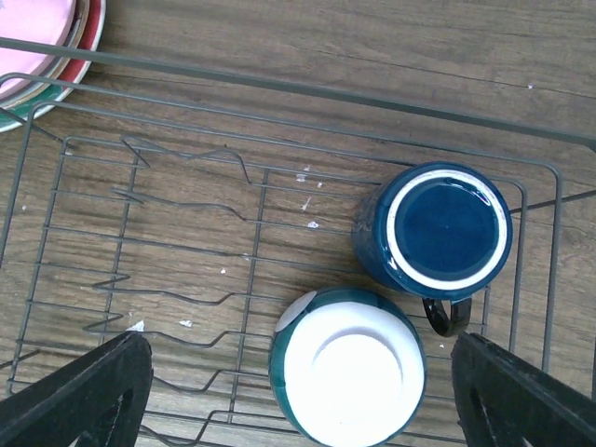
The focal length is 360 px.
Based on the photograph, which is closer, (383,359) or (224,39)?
(383,359)

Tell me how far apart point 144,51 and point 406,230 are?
0.930 feet

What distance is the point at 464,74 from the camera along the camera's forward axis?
333mm

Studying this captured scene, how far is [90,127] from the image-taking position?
0.320 meters

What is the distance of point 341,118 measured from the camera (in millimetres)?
326

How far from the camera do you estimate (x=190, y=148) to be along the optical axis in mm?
320

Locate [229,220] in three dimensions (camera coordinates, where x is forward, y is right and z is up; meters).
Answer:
(0.315, -0.058, 0.003)

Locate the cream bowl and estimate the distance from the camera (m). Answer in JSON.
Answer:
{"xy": [346, 368], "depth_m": 0.223}

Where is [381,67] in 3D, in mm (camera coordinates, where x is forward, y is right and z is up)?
(332, 78, 143)

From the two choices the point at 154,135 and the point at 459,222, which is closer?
the point at 459,222

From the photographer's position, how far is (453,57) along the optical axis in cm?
33.4

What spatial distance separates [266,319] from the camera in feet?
1.012

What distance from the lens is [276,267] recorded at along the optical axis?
0.313 meters

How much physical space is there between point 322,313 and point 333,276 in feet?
0.250

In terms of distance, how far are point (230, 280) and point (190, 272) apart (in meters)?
0.035

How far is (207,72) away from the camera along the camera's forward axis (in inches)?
8.58

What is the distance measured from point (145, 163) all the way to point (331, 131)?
166 millimetres

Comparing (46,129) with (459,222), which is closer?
(459,222)
